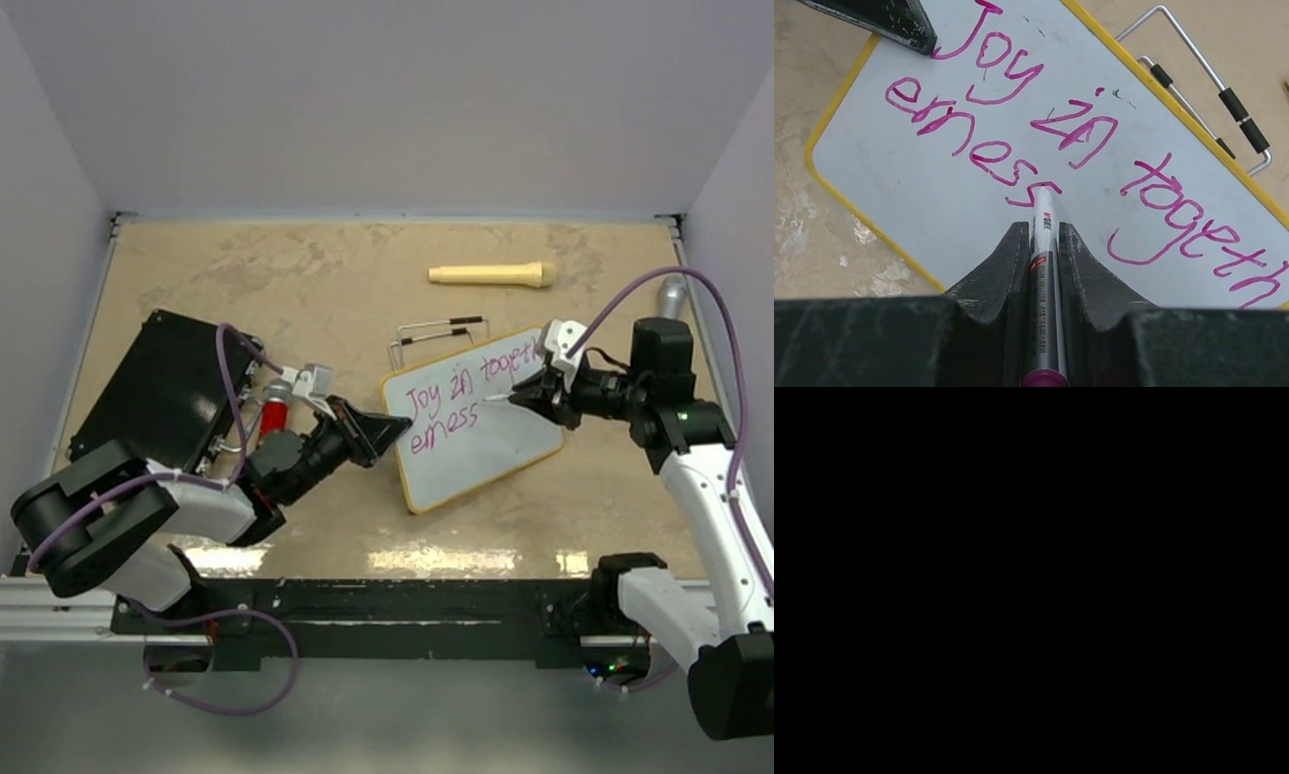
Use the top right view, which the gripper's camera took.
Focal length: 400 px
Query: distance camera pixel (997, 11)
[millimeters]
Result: approximately 219 mm
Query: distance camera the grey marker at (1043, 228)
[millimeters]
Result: approximately 149 mm
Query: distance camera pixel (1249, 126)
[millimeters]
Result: approximately 285 mm
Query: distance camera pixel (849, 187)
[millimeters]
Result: approximately 281 mm
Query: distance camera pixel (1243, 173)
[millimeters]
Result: approximately 218 mm
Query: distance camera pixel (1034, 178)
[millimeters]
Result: approximately 248 mm
